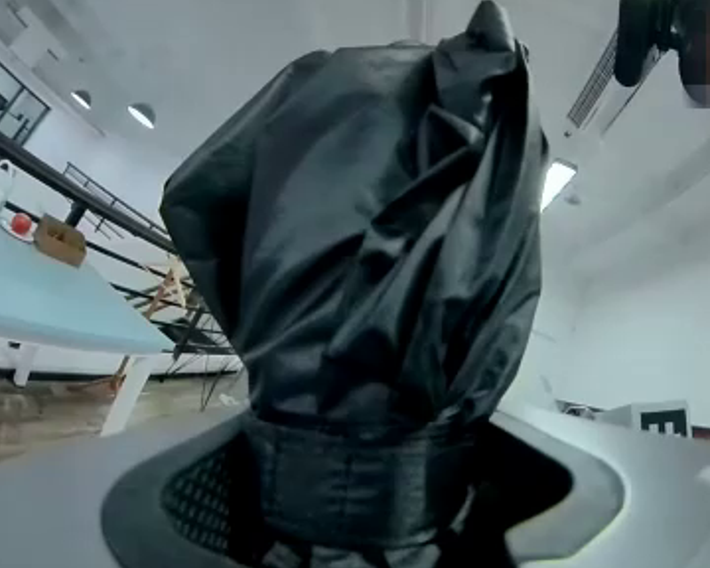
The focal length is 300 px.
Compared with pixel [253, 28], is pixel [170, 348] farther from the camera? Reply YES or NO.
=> NO
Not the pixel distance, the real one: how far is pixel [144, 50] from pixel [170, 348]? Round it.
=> The distance from pixel [144, 50] to pixel [170, 348] is 5.8 m.
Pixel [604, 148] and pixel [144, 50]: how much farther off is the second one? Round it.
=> Along the depth axis, pixel [144, 50] lies beyond pixel [604, 148] by 1.7 m.
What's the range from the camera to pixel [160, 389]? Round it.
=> The distance from the camera to pixel [160, 389] is 2.2 m.
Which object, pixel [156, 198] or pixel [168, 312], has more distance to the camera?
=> As for pixel [156, 198] and pixel [168, 312], the farther away is pixel [156, 198].
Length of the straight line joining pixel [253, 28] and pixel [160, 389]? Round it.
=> Between pixel [253, 28] and pixel [160, 389], the distance is 4.0 m.
